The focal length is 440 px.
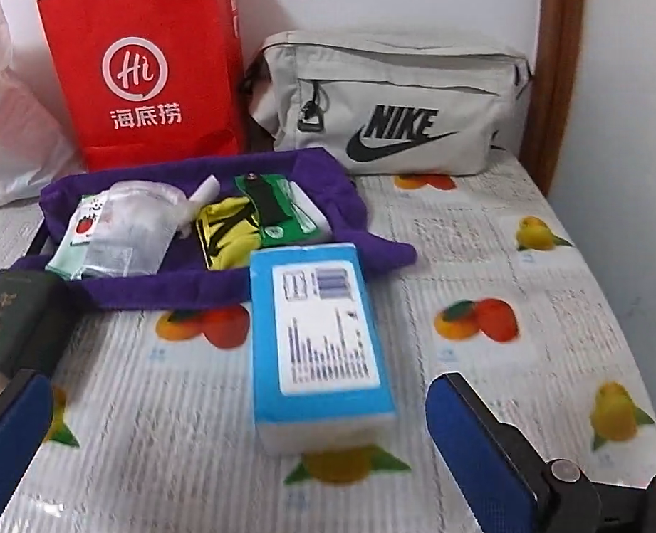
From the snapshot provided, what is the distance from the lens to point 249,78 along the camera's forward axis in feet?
1.823

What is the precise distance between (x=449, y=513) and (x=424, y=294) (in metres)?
0.207

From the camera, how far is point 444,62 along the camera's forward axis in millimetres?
497

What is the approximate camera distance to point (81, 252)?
0.392 m

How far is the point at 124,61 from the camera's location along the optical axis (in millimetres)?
441

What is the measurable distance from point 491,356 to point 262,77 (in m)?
0.441

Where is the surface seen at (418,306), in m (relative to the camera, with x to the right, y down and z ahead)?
(0.084, 0.037, 0.399)

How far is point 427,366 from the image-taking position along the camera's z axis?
350 millimetres

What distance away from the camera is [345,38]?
477mm

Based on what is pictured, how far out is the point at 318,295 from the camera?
1.066 ft

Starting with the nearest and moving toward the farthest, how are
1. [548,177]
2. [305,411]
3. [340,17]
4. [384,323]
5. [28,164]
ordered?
[305,411] < [384,323] < [28,164] < [340,17] < [548,177]

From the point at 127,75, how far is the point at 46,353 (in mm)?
344

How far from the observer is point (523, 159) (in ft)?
2.380

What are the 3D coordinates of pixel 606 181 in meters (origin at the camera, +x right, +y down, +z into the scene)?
(0.425, -0.118, 0.553)

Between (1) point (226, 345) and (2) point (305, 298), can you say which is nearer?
(2) point (305, 298)

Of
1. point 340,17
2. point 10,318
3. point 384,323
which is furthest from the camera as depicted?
point 340,17

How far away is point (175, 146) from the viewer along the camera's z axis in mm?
527

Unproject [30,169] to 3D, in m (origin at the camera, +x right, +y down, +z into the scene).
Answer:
(-0.391, -0.130, 0.475)

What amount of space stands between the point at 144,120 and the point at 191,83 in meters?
0.083

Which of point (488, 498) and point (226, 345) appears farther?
point (226, 345)

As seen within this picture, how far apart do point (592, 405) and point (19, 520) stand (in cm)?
46.2

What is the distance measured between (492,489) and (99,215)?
428 millimetres

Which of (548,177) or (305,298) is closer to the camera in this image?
(305,298)
